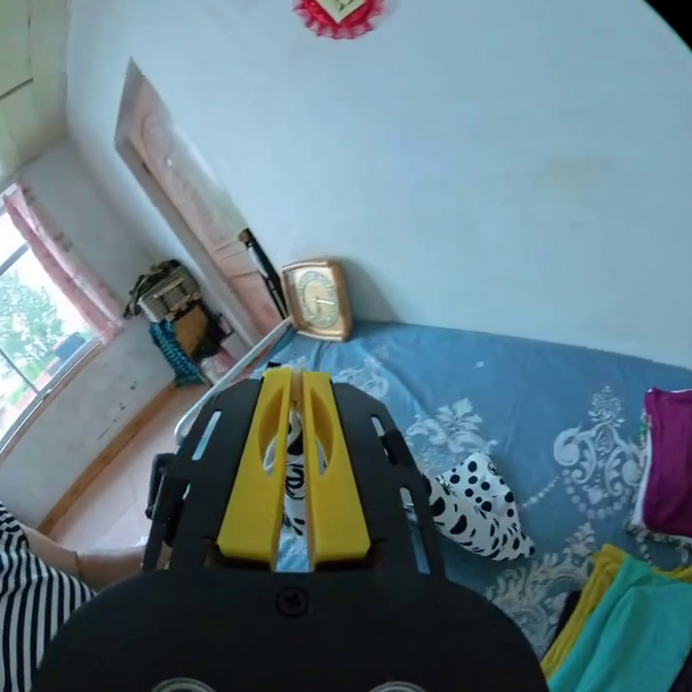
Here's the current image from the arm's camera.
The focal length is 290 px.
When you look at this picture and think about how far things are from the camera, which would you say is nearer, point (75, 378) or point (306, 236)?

point (306, 236)

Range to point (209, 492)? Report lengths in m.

0.06 m

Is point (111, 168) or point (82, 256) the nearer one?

point (111, 168)

